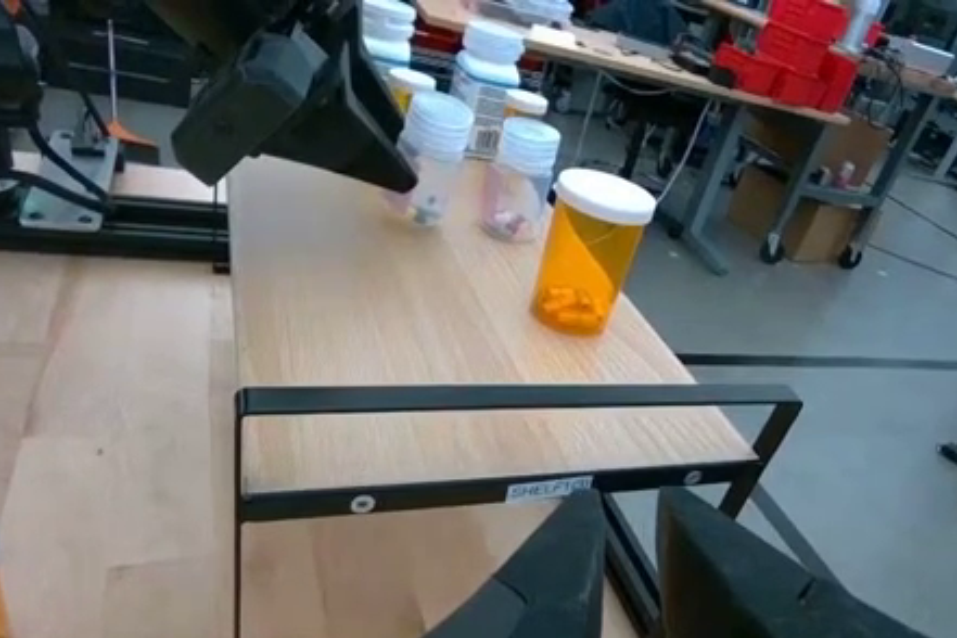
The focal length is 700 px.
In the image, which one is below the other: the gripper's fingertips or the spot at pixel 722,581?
the spot at pixel 722,581
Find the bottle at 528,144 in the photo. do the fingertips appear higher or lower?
lower
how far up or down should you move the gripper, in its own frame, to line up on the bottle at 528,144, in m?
up by 0.049 metres
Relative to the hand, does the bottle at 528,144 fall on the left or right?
left
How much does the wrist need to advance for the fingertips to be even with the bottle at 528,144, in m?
0.299 metres
